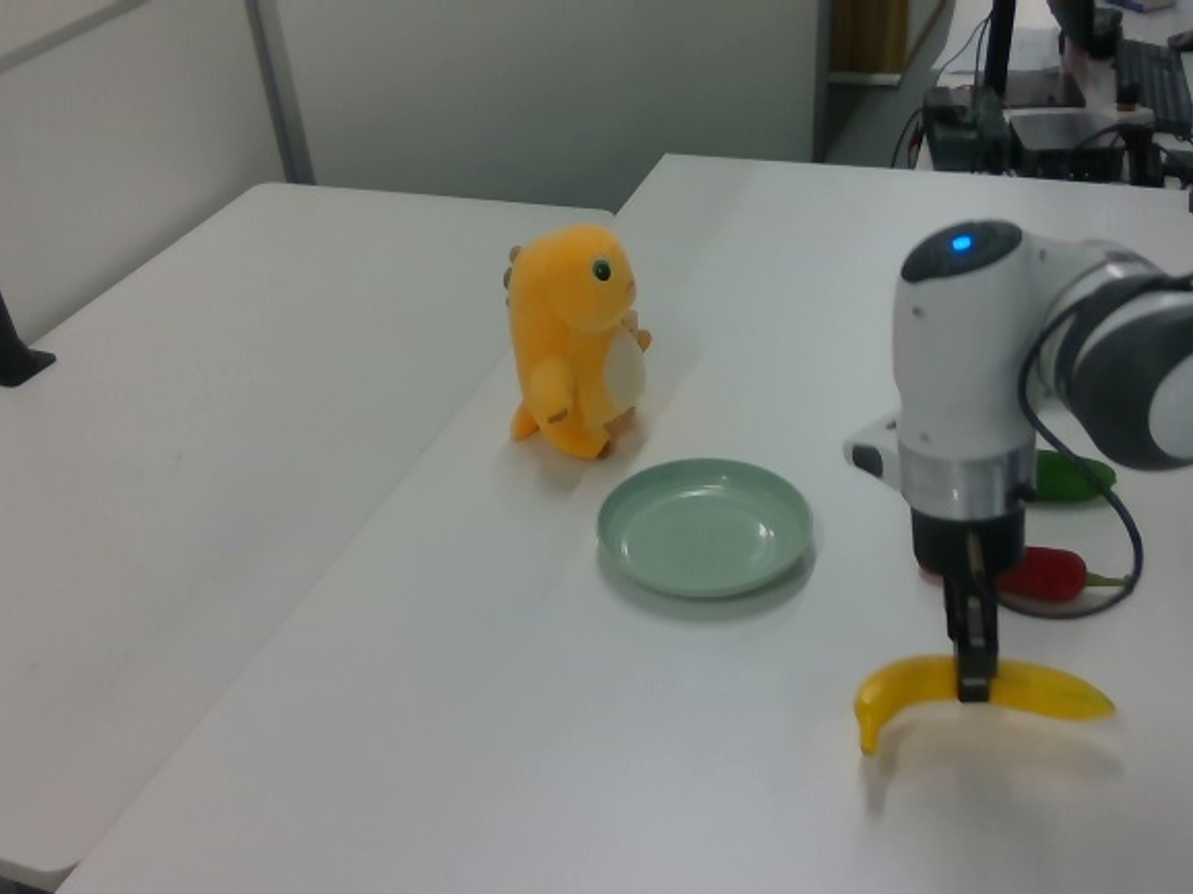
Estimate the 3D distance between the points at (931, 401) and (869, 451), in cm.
9.5
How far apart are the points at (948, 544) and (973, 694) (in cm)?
14.4
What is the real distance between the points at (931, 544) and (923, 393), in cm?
12.2
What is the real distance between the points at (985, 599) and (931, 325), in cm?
21.2
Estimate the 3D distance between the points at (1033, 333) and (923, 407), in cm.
7.8
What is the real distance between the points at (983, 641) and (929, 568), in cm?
5.9
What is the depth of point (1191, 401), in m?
0.68
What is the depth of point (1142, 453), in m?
0.71
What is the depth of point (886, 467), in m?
0.85
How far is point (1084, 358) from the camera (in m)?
0.72
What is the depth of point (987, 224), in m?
0.76
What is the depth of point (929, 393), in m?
0.77
